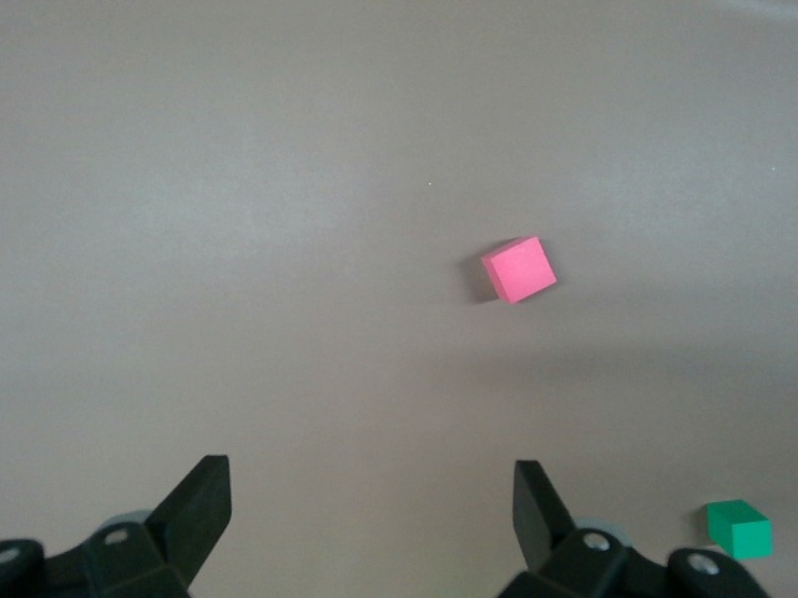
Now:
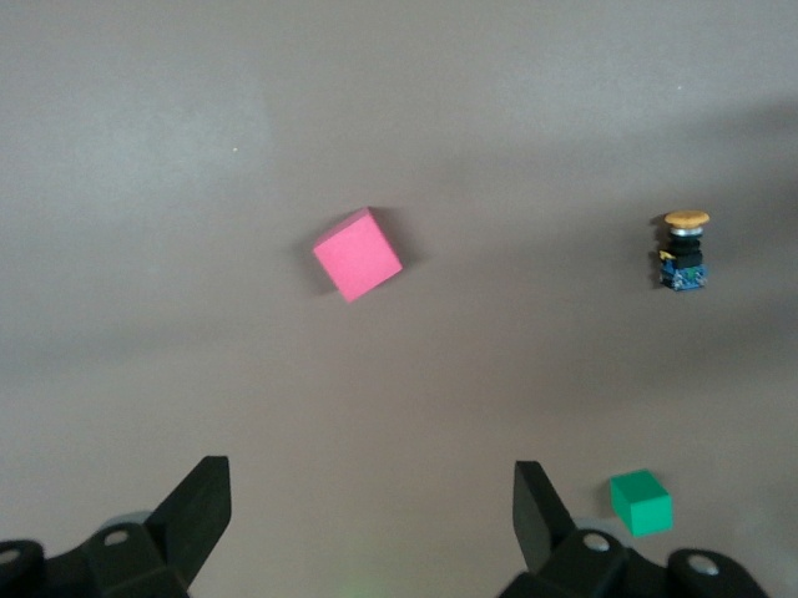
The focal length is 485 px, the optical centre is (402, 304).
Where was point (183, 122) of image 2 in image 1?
[395, 160]
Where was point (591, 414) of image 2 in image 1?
[692, 438]
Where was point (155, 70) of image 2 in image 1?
[383, 121]
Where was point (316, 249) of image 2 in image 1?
[492, 258]
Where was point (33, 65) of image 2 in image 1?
[300, 112]
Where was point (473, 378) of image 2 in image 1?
[591, 390]
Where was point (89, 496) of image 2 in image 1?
[248, 460]
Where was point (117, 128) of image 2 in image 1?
[347, 159]
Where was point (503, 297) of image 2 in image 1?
[622, 321]
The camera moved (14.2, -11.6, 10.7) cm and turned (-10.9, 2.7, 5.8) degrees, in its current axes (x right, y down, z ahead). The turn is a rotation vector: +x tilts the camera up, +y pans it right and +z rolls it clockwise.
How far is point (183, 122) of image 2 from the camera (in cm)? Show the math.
Match in image 1: (395, 160)
Lens distortion: small
Without the rotation = (395, 160) rotated by (10.9, -2.7, -5.8) degrees = (350, 55)
Disparity in x = 350 - 183 = 167 px
Pixels from centre = 350 - 402 = -52 px
Depth = (focal length * move right - pixels from centre * move ahead) / disparity = (485 * 14.2 - (-52) * 10.7) / 167 = (6887 - (-556.4)) / 167 = 7443.4 / 167 = 44.6 cm
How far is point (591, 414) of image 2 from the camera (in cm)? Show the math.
Match in image 1: (692, 438)
Lens distortion: small
Without the rotation = (692, 438) rotated by (10.9, -2.7, -5.8) degrees = (661, 314)
Disparity in y = 314 - 414 = -100 px
Pixels from centre = 314 - 304 = 10 px
Depth = (focal length * move down - pixels from centre * move ahead) / disparity = (485 * (-11.6) - 10 * 10.7) / (-100) = (-5626 - 107) / (-100) = -5733 / (-100) = 57.3 cm
